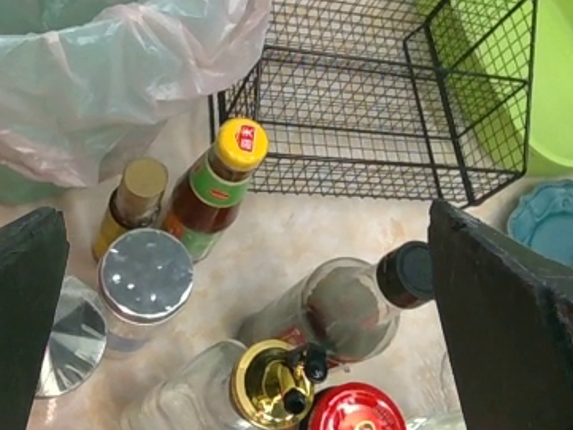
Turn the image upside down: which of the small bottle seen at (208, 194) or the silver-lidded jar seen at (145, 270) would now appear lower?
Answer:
the small bottle
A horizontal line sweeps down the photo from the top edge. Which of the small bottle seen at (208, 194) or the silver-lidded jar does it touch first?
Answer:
the small bottle
